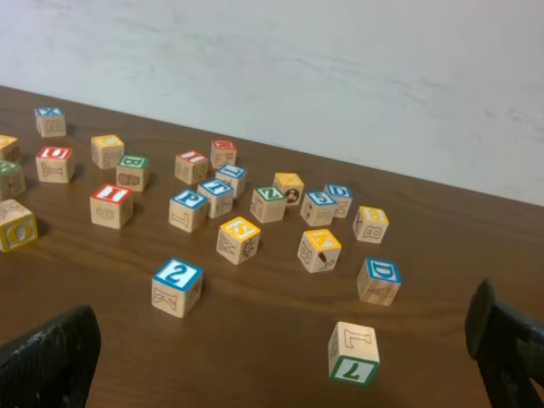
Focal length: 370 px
Tell me the distance between the camera and pixel (528,215). Give it in millimetres. Somewhere near 590 mm.
I want to know how far pixel (356,54) is from the camera. Give it in millimetres. Roughly 533 mm from the viewpoint.
Let me know how far beyond pixel (466,379) pixel (424,213) sits along the viewing direction. Give it in millimetres. About 226 mm further away.
Given pixel (254,145) and pixel (150,178), return the one farther from the camera. My answer is pixel (254,145).
Can you tell how far pixel (333,30) is from the camera in millimetres? I'd estimate 519 mm.
Estimate the true distance between pixel (356,54) and pixel (254,145). Give it in millimetres. ~207 mm
Determine the distance from pixel (150,178) to pixel (528,215). Give it in millimetres. That's roughly 589 mm.
